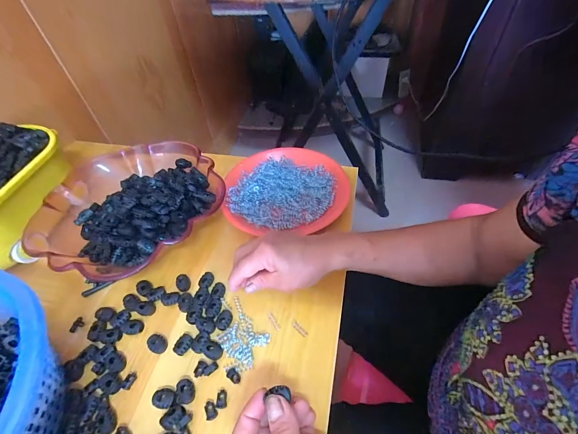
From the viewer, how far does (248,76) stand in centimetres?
126.6

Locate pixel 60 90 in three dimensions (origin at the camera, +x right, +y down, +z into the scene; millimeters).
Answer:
(-450, -250, 572)

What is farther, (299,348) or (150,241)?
(150,241)

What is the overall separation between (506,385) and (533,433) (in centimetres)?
2.7

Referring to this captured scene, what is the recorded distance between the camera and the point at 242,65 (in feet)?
3.975

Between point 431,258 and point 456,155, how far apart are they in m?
0.938

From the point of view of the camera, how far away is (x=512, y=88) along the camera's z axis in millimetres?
874

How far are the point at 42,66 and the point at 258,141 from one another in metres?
1.055

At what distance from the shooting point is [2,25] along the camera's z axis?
0.471m

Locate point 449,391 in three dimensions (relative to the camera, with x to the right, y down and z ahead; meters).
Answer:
(0.159, 0.173, 0.288)

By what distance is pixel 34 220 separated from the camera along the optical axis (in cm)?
39.4

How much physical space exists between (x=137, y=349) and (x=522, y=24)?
1.066 m

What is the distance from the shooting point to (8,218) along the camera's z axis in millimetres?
373

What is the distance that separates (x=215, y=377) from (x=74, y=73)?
2.780 feet

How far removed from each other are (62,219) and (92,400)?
26.1 centimetres

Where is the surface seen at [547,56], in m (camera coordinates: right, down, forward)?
(0.687, -0.427, 0.770)

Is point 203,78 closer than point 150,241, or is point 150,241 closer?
point 150,241

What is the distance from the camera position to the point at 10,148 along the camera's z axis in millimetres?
404

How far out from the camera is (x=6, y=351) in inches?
11.11

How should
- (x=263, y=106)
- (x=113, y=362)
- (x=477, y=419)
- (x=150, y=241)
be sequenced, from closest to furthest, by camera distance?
(x=477, y=419) < (x=113, y=362) < (x=150, y=241) < (x=263, y=106)

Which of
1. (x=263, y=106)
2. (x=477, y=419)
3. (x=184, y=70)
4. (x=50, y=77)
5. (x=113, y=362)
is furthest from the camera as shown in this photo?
(x=263, y=106)

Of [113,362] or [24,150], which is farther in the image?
[24,150]

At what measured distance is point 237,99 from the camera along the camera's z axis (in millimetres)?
1367
